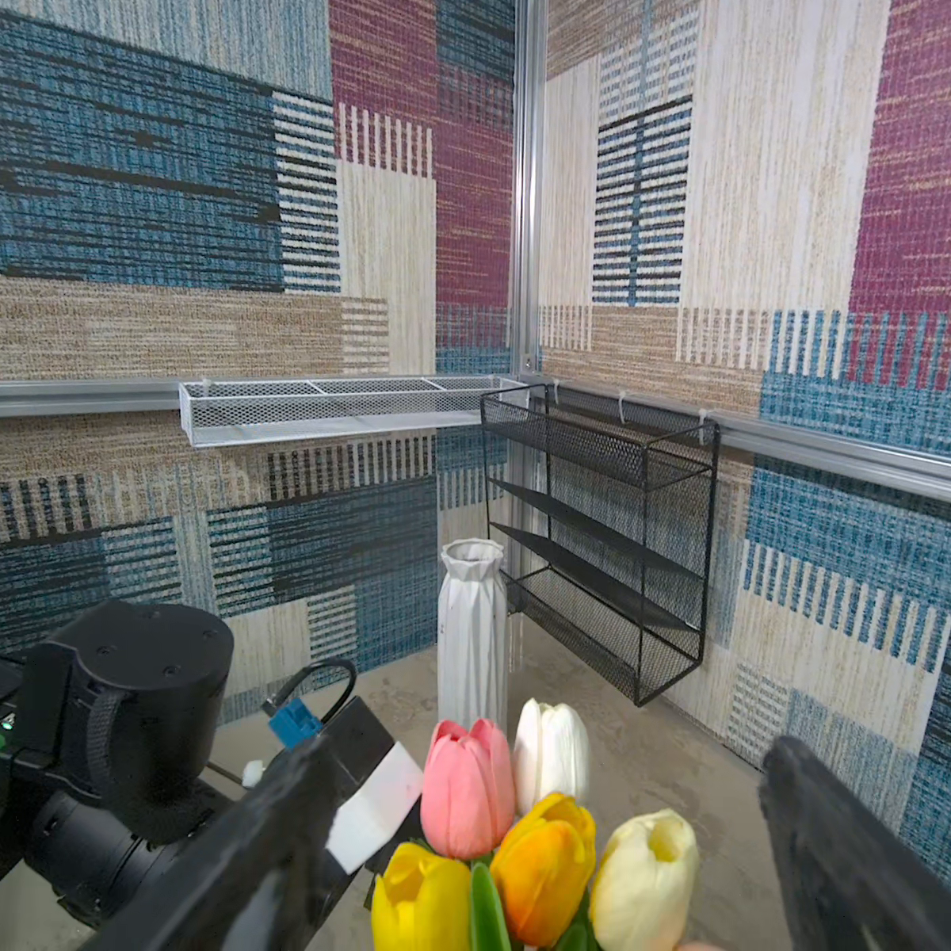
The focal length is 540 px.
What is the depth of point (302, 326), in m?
0.698
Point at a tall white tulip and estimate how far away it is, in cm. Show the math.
Position in the image: (650, 863)
Opposite edges: (598, 871), (692, 891)
Span in pixels = √((692 - 598)² + (891 - 871)²) = 96 px
True span ≈ 2.9 cm
Distance = focal length × true span / span in pixels = 540 × 2.9 / 96 = 16.3 cm
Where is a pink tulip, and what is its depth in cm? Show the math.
Position in the image: (471, 787)
Opposite edges: (423, 789), (513, 789)
Span in pixels = 513 - 423 = 90 px
True span ≈ 3.3 cm
Distance = focal length × true span / span in pixels = 540 × 3.3 / 90 = 19.8 cm
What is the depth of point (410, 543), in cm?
87.0
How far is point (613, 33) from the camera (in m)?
0.681
